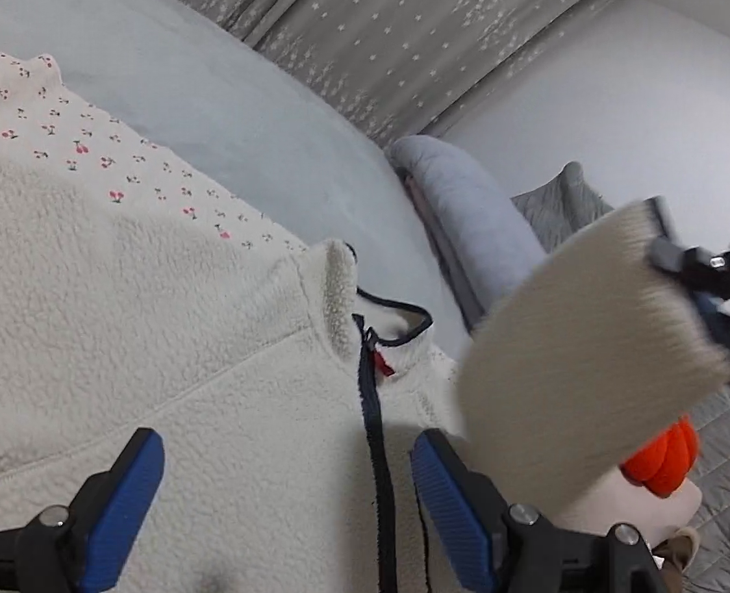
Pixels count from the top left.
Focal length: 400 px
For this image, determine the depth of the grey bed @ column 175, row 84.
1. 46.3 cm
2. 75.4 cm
1
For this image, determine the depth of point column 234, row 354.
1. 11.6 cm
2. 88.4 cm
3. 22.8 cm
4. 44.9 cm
3
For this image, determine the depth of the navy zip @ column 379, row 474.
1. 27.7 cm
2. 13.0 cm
1
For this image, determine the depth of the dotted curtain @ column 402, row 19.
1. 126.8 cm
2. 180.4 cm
2
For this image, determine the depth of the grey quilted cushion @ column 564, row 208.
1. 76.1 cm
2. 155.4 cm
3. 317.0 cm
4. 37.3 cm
2
